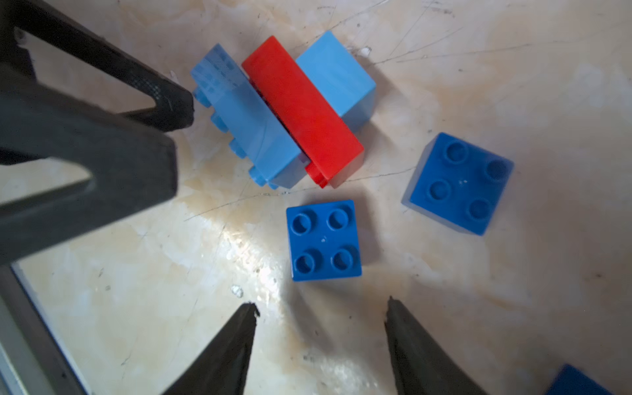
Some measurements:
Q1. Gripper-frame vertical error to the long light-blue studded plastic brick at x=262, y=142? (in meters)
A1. Move 0.064 meters up.

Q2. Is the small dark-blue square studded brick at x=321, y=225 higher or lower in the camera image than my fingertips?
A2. The small dark-blue square studded brick at x=321, y=225 is higher in the camera image.

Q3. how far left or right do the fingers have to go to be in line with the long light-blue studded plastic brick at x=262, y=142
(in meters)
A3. Something like 0.025 meters left.

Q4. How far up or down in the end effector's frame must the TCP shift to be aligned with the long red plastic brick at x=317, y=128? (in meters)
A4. You'd move 0.070 meters up.

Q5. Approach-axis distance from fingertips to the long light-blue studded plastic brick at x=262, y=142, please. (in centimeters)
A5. Looks like 3.2 centimeters.

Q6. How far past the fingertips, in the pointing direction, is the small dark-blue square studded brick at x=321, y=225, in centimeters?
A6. 2.2 centimeters more.

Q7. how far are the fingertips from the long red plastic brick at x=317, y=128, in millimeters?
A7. Distance is 77 millimeters.

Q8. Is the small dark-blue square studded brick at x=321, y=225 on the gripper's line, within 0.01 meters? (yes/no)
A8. No

